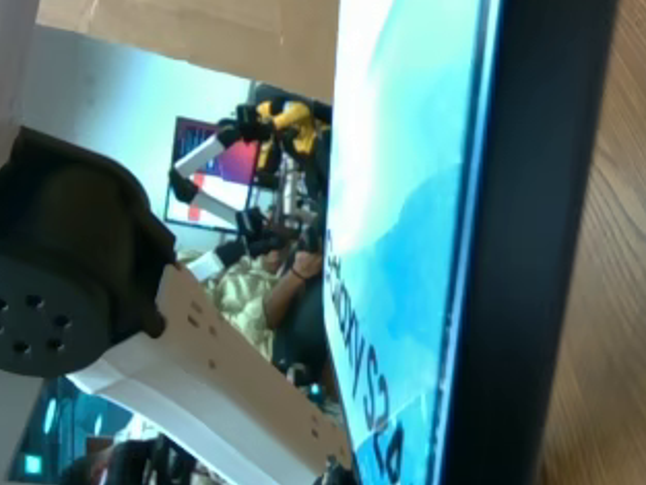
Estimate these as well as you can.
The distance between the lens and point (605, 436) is 0.410 metres.
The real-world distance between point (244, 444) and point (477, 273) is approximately 0.337 metres.
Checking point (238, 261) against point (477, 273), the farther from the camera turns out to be point (238, 261).
